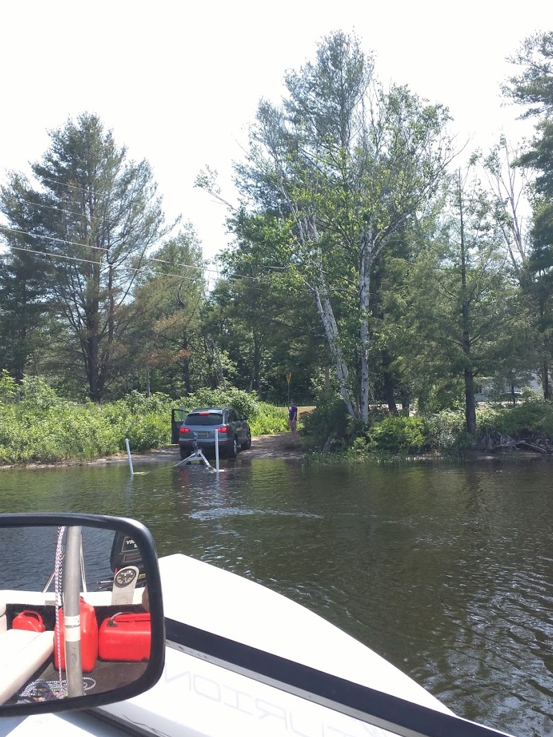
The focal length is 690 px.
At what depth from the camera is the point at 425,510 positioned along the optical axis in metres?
12.2

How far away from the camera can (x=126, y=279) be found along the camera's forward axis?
39.4m

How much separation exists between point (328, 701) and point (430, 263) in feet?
72.4

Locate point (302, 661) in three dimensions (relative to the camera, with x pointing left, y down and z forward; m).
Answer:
(-0.10, 1.19, 2.85)

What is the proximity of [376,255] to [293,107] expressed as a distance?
7.19 metres

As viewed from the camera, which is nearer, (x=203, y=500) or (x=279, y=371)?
(x=203, y=500)

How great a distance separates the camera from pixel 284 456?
23836 mm

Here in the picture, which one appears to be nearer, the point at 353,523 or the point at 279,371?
the point at 353,523

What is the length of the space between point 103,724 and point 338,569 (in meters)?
6.49

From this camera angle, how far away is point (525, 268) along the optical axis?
2921 centimetres

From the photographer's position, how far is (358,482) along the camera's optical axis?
16557mm

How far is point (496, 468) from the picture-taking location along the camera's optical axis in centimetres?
1873

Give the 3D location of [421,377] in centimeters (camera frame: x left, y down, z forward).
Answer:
(-489, 30, 2368)

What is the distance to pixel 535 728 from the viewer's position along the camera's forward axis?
4578 mm

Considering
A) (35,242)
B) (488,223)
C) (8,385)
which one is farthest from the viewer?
(35,242)

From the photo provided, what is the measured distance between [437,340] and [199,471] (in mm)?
8979

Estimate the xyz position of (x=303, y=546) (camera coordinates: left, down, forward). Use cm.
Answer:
(-37, 245, 963)

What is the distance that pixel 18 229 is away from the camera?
36.7m

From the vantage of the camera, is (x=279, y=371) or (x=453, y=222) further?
(x=279, y=371)

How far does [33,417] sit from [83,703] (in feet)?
84.3

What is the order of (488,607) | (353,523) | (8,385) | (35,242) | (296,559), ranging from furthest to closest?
(35,242), (8,385), (353,523), (296,559), (488,607)

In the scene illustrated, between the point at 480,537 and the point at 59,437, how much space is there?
58.3 feet

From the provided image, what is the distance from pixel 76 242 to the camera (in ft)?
119
